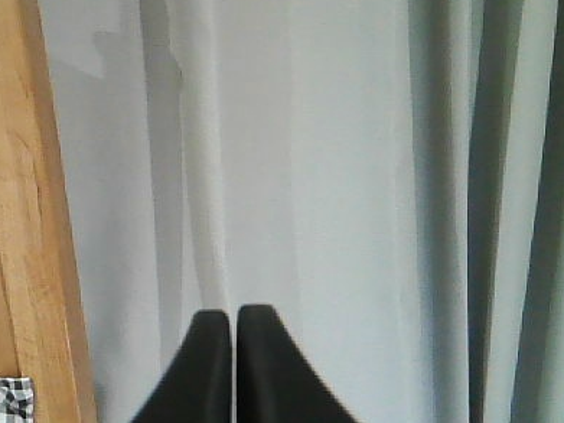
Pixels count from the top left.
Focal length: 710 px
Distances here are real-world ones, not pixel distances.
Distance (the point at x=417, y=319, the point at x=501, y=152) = 9 in
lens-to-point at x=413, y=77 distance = 33 in
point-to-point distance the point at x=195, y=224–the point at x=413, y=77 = 12 in
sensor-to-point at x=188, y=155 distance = 32 in
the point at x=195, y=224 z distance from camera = 33 in
